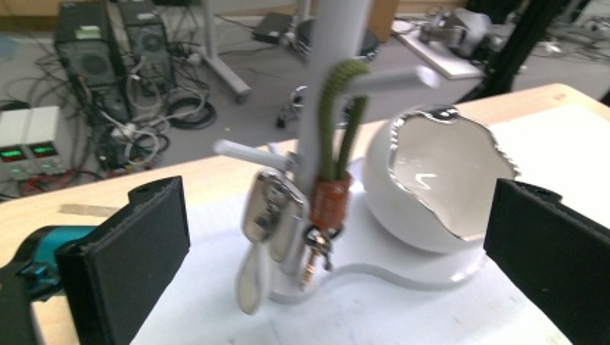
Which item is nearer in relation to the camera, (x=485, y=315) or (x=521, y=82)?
(x=485, y=315)

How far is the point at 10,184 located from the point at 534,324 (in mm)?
1433

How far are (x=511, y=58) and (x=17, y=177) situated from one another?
182.7 centimetres

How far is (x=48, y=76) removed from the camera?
152.7 cm

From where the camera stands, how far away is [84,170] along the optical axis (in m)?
1.108

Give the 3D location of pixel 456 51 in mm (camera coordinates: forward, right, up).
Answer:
(2063, 1007, 808)

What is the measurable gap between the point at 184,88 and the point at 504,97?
4.533 feet

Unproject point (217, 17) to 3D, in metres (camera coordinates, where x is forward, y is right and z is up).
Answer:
(2.205, -0.620, 1.097)

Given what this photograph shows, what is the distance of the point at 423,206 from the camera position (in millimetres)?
233

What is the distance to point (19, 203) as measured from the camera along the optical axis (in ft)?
1.015

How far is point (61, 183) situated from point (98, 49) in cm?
49.5

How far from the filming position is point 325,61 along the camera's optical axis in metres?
0.126

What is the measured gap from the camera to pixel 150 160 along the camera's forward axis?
1.186 m

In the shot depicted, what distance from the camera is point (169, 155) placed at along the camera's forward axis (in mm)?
1232

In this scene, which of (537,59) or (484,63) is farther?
(537,59)

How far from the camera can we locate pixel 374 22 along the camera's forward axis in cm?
205.9

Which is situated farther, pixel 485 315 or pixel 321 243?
pixel 485 315

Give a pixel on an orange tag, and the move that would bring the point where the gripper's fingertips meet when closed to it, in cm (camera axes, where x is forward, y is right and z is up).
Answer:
[328, 203], offset (5.8, 0.3, -1.0)
